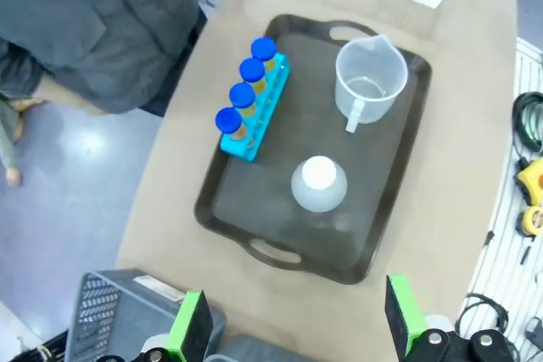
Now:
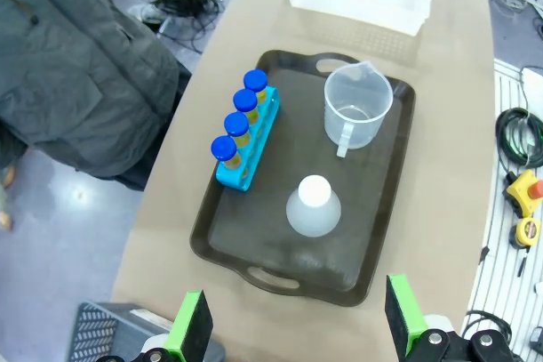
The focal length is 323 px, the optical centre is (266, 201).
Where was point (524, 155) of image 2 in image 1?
[539, 141]
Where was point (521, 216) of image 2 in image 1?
[529, 204]
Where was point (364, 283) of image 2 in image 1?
[366, 261]
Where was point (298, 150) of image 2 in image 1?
[306, 121]
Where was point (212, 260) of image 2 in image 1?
[216, 230]
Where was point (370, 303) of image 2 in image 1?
[369, 282]
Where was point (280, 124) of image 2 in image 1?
[289, 93]
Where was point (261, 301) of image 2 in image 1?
[262, 273]
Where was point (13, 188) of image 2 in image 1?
[22, 143]
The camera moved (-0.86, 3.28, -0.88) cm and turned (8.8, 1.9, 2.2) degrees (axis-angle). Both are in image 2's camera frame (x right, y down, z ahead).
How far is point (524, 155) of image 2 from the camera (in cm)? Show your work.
Match in image 1: (539, 141)
Lens distortion: too large to triangulate
Depth ≈ 58.4 cm
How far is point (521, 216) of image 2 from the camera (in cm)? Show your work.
Match in image 1: (529, 204)
Lens distortion: too large to triangulate
Depth ≈ 56.6 cm
